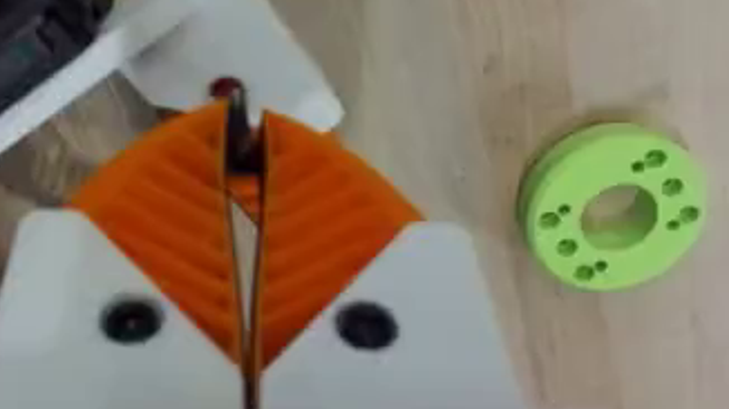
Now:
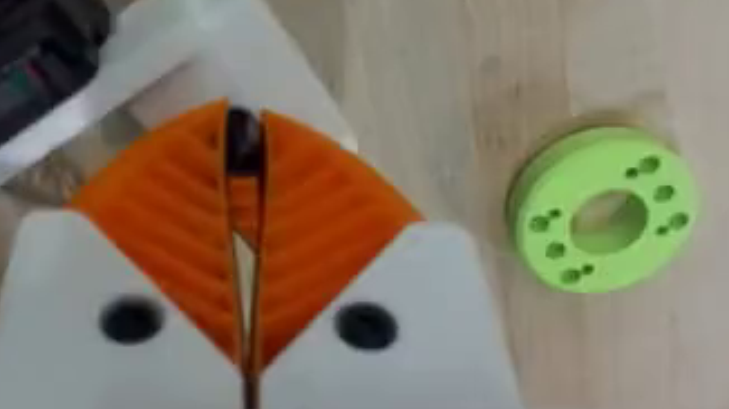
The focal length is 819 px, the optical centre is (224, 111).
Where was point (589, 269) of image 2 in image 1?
[602, 265]
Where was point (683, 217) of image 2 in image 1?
[693, 212]
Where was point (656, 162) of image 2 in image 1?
[662, 156]
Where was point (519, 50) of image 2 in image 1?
[520, 49]
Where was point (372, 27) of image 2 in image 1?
[375, 31]
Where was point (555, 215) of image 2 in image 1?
[565, 211]
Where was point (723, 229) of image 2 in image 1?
out of view
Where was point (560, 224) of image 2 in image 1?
[570, 220]
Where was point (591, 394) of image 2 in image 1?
[616, 397]
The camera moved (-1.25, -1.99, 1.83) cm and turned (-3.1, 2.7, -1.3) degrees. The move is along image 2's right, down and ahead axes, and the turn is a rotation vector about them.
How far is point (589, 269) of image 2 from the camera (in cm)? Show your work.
In image 1: (602, 265)
Lens distortion: small
Corrected for the turn = (602, 265) rotated by (3.1, -2.7, 1.3) degrees = (550, 225)
Parallax in y = 225 - 269 = -44 px
Pixels from centre = 225 - 111 = 114 px
Depth = (focal length * move down - pixels from centre * move ahead) / parallax = (819 * (-1.99) - 114 * 1.83) / (-44) = (-1629.81 - 208.62) / (-44) = -1838.43 / (-44) = 41.8 cm
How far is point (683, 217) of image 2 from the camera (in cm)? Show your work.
In image 1: (693, 212)
Lens distortion: small
Corrected for the turn = (693, 212) rotated by (3.1, -2.7, 1.3) degrees = (639, 175)
Parallax in x = 639 - 683 = -44 px
Pixels from centre = 639 - 224 = 415 px
Depth = (focal length * move right - pixels from centre * move ahead) / parallax = (819 * (-1.25) - 415 * 1.83) / (-44) = (-1023.75 - 759.45) / (-44) = -1783.2 / (-44) = 40.5 cm
